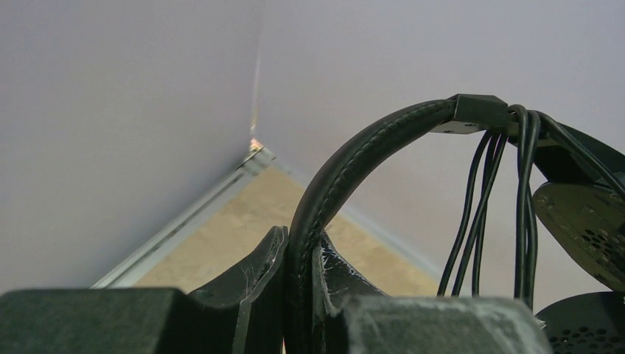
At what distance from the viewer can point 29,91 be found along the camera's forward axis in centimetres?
27.8

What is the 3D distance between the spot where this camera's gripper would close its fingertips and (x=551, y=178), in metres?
0.129

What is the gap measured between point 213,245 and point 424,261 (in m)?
0.388

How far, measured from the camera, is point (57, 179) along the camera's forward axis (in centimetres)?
35.0

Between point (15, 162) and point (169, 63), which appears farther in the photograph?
point (169, 63)

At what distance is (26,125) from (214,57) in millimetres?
234

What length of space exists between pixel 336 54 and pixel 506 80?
0.732 feet

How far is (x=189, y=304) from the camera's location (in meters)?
0.037

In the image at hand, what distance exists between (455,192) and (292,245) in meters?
0.431

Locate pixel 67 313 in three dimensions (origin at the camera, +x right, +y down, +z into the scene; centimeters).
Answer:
(-2.5, 1.3, 3.1)

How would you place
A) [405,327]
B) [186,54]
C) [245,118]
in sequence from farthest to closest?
[245,118] → [186,54] → [405,327]

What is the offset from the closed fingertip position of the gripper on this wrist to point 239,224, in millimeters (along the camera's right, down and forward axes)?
(-133, 55, 422)

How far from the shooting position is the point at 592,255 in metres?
0.166

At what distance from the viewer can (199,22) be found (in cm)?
38.8

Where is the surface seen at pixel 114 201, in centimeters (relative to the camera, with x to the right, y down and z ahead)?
(-28.6, 3.1, 44.3)

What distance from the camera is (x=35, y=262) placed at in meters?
0.388

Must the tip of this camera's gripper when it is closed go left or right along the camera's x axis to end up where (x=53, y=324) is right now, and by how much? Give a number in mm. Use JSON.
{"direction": "left", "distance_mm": 18}

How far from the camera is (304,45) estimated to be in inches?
18.77

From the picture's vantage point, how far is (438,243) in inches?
22.10

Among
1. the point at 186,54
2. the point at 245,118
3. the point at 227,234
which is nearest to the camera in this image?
the point at 186,54

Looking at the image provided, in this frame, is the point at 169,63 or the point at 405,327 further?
the point at 169,63

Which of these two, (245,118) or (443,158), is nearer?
(443,158)

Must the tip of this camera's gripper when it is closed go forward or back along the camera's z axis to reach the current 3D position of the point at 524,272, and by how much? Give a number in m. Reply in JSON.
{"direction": "back", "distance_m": 0.025}

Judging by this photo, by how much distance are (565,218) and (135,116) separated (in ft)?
1.421

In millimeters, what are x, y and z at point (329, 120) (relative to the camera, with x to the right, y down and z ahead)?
(20, -101, 540)

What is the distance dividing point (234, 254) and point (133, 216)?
16.9 cm

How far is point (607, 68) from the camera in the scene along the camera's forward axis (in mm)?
302
